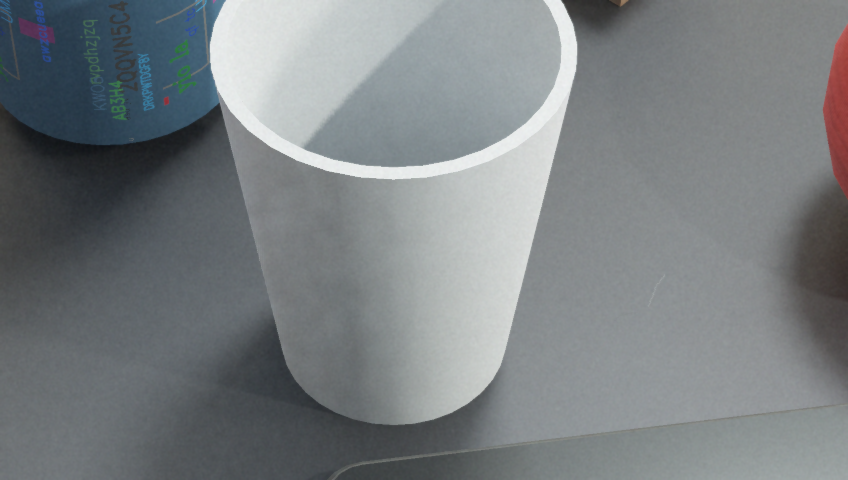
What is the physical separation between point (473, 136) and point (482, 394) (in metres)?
0.056

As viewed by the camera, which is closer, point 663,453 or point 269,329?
point 663,453

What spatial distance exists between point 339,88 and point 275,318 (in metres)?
0.051

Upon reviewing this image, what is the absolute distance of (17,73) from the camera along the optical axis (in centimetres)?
54.0

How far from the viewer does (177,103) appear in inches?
21.48

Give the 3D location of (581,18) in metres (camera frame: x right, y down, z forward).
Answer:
(0.040, -0.056, 0.588)

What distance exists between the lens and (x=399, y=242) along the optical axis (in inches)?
17.54

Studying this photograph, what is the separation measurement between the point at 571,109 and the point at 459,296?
0.112m

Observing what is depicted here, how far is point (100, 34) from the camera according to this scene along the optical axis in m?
0.522

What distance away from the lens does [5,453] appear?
1.625 ft

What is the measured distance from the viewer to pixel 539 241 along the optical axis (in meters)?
0.537

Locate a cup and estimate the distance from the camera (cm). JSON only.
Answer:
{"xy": [397, 242], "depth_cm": 44.5}

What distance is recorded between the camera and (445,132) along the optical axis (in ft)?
1.655

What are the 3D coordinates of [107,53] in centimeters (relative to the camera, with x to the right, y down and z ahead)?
(-7.1, -4.2, 52.6)

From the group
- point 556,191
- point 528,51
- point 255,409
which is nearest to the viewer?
point 528,51

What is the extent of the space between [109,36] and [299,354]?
8.7cm

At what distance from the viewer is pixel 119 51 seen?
52.7 centimetres

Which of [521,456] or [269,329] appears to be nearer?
[521,456]
